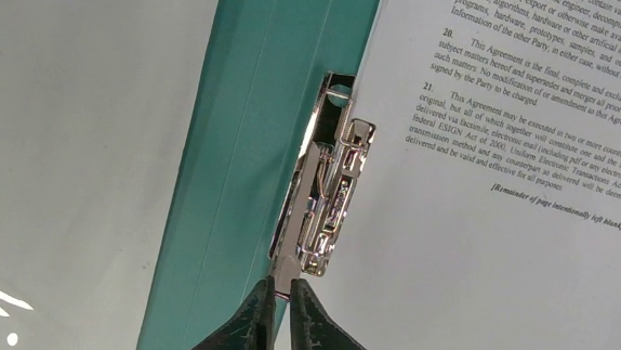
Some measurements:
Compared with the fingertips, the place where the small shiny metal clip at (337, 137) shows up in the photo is higher.
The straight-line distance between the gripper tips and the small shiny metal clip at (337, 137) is 0.07 m.
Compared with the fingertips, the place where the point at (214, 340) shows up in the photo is lower.
